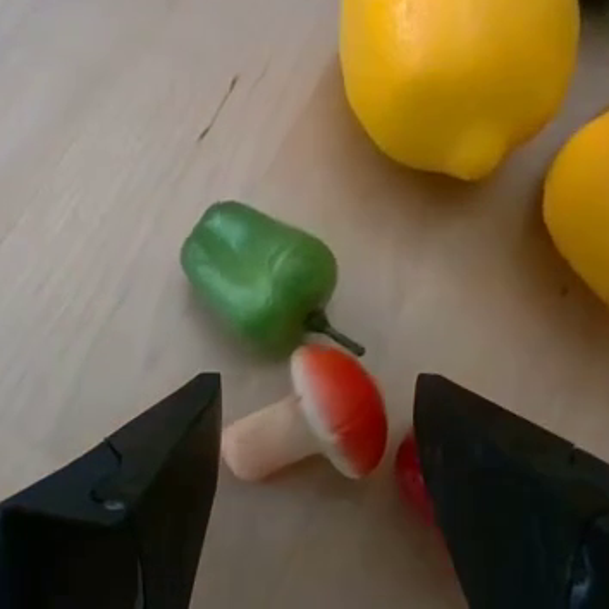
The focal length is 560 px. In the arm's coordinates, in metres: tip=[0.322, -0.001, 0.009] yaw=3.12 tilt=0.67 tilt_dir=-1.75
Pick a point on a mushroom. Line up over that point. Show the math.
Mushroom: at (326, 420)
Going straight down, the gripper lands at: (303, 403)
Error right in the picture: about 0.004 m
Error up in the picture: about -0.004 m
Picture right, in the arm's axes = (cos(yaw), sin(yaw)) = (cos(3.12), sin(3.12)) = (-1.000, 0.022)
Picture up, in the arm's axes = (-sin(yaw), cos(yaw)) = (-0.022, -1.000)
Move = error right * picture right + error up * picture up = 0.004 * (-1.000, 0.022) + (-0.004) * (-0.022, -1.000) = (-0.004, 0.004) m
Target = tip + move = (0.322, -0.001) + (-0.004, 0.004) = (0.318, 0.003) m
Length of the move = sqrt((-0.004)^2 + 0.004^2) = 0.006 m
Lined up already (within 0.02 m)? 0.006 < 0.02, so yes
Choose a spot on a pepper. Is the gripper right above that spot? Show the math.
Pepper: at (260, 267)
Going straight down, the gripper lands at: (303, 403)
Error right in the picture: about -0.009 m
Error up in the picture: about 0.029 m
Picture right, in the arm's axes = (cos(yaw), sin(yaw)) = (cos(3.12), sin(3.12)) = (-1.000, 0.022)
Picture up, in the arm's axes = (-sin(yaw), cos(yaw)) = (-0.022, -1.000)
Move = error right * picture right + error up * picture up = -0.009 * (-1.000, 0.022) + 0.029 * (-0.022, -1.000) = (0.008, -0.029) m
Target = tip + move = (0.322, -0.001) + (0.008, -0.029) = (0.330, -0.030) m
Length of the move = sqrt(0.008^2 + (-0.029)^2) = 0.030 m
Lined up (within 0.02 m)? 0.030 >= 0.02, so no
